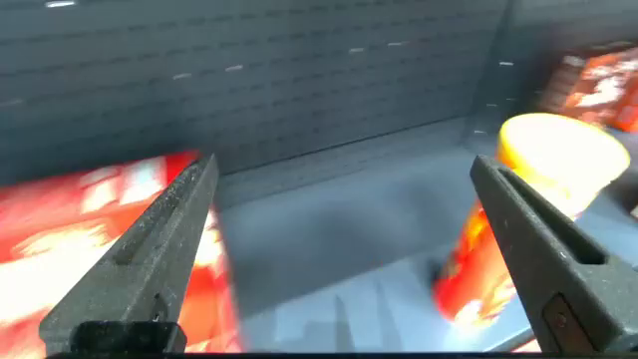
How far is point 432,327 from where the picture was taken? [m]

Around 0.330 m

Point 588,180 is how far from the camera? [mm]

Around 205 mm

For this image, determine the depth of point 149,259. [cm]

Around 7.9 cm

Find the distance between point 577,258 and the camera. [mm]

Around 83 mm

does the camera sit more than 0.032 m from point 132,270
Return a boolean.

True

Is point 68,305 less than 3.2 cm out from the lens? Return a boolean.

False

